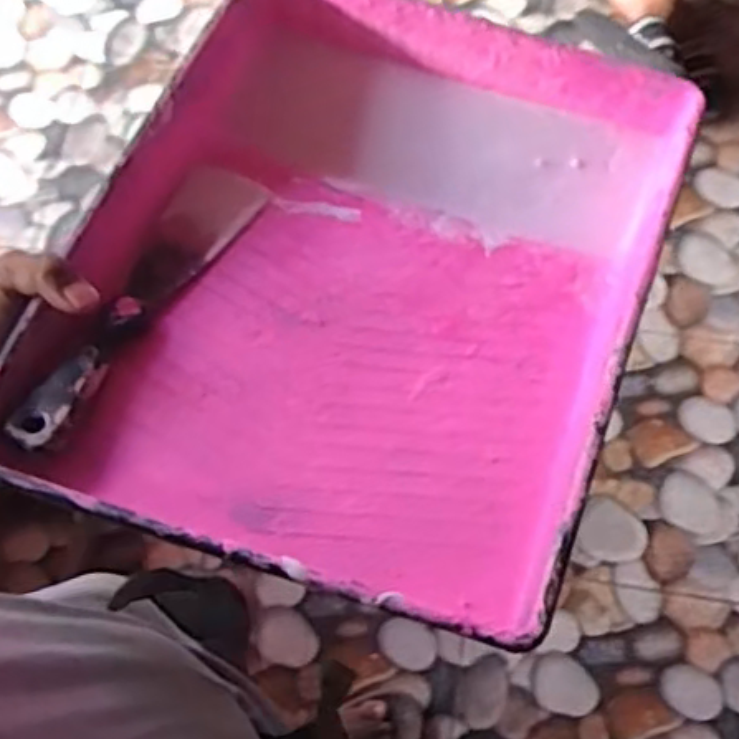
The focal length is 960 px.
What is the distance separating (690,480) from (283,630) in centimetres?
66.3

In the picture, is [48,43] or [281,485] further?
[48,43]

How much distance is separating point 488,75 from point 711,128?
1.263m

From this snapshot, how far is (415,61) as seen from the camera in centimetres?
59.8

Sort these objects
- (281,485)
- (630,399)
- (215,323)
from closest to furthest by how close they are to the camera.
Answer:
1. (281,485)
2. (215,323)
3. (630,399)

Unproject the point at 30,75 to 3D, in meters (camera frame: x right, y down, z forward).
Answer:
(-0.619, -0.537, 1.755)

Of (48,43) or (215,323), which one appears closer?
(215,323)

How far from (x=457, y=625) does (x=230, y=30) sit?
1.221 feet

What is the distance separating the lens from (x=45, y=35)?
1.774 m

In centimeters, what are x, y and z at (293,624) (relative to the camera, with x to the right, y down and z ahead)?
(-11.4, 38.1, 142.7)

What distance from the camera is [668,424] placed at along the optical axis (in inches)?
59.80

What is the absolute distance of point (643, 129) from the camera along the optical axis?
59.0 centimetres

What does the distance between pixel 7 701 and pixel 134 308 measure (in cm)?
21.4

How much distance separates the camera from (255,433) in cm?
46.8

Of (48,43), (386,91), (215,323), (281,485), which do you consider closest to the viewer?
(281,485)

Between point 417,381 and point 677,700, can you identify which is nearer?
point 417,381

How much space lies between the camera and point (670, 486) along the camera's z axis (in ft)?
4.860

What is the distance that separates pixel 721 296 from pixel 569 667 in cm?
65.3

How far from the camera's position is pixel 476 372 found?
0.495 m

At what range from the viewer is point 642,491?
147.9 centimetres

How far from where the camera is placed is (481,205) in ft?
1.916

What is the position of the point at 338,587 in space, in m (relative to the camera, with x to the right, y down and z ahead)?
(-0.013, 0.090, 0.394)

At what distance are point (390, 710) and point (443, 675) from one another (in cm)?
9.2
